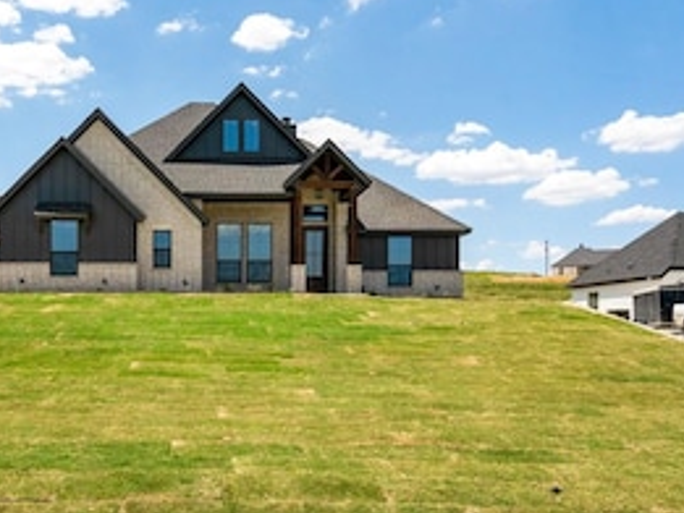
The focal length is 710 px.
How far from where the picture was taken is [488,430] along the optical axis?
33.0ft

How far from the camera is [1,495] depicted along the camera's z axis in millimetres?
6582

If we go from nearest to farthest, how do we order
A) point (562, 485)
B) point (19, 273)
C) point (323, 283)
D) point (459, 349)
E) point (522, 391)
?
point (562, 485)
point (522, 391)
point (459, 349)
point (19, 273)
point (323, 283)

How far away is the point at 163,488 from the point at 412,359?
25.4 feet

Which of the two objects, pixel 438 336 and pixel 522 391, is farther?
pixel 438 336

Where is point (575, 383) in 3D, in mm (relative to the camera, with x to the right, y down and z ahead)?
(3907, 2296, 13266)

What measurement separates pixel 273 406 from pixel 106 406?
2.48 m

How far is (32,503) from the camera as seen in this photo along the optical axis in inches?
256

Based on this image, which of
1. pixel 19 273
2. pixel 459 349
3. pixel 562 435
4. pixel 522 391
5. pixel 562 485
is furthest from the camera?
pixel 19 273

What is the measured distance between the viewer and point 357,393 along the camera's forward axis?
452 inches

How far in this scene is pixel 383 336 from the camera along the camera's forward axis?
16449 millimetres

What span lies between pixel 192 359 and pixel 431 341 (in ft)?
18.3

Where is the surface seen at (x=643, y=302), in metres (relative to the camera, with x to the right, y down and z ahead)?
(12.79, 2.30, 34.61)

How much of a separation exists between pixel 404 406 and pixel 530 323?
895cm

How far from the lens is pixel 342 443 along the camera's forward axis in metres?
9.01

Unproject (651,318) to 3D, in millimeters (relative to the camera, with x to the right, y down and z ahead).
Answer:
(12959, 2954, 34133)

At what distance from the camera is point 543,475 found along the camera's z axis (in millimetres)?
8503

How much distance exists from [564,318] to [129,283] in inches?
594

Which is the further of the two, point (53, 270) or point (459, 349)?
point (53, 270)

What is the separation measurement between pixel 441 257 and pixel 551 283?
3891 cm

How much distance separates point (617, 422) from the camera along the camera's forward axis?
11.0 metres

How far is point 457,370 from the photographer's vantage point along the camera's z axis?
13.6 m
